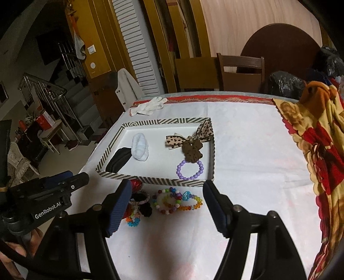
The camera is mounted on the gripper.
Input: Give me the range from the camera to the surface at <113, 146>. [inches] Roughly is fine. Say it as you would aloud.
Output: seventeen inches
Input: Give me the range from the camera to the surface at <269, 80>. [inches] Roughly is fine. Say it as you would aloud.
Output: twenty-four inches
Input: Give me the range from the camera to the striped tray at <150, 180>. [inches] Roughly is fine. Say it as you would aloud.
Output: twelve inches
